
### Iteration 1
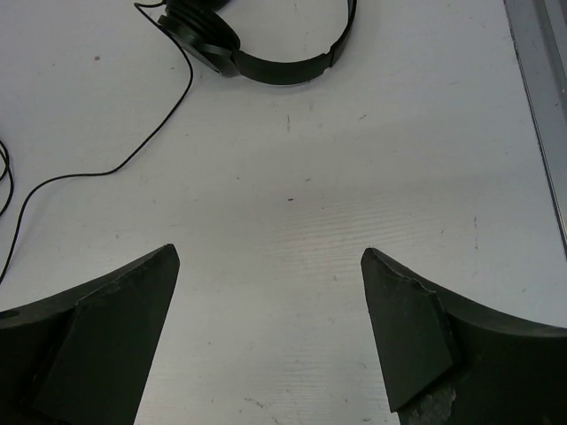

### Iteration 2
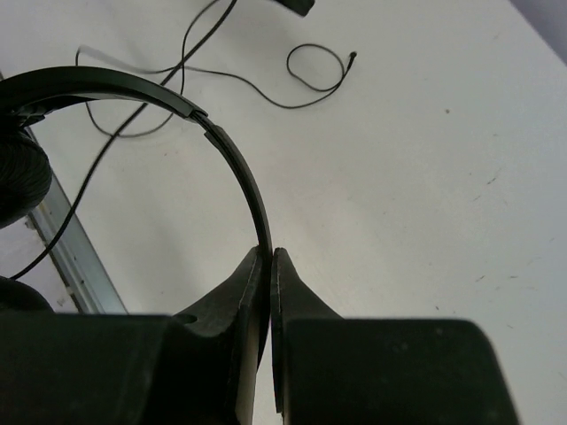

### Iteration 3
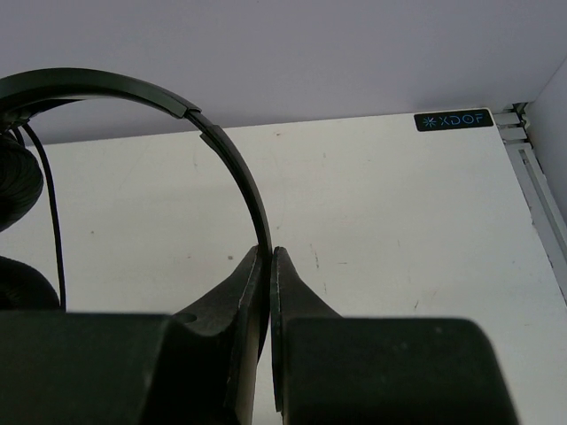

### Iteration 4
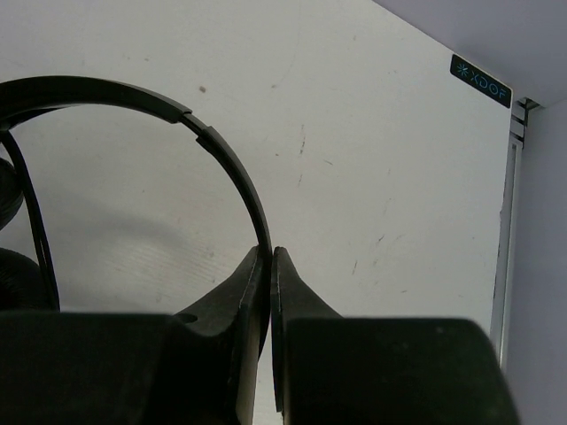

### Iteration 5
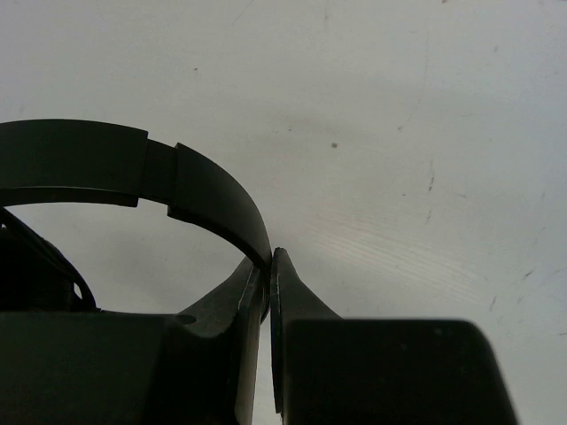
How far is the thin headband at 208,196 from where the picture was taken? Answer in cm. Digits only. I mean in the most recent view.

9.4

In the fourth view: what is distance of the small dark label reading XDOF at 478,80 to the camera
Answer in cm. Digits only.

47.0

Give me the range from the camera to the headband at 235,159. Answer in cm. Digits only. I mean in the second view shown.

12.5

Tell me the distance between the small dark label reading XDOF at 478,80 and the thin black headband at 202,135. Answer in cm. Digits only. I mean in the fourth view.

48.9

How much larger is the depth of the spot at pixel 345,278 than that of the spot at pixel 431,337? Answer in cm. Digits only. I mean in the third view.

39.1

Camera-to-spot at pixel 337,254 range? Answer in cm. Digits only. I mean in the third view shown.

44.0

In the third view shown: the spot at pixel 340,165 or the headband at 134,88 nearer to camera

headband at 134,88

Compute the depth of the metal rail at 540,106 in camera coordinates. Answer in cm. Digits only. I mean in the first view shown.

26.8

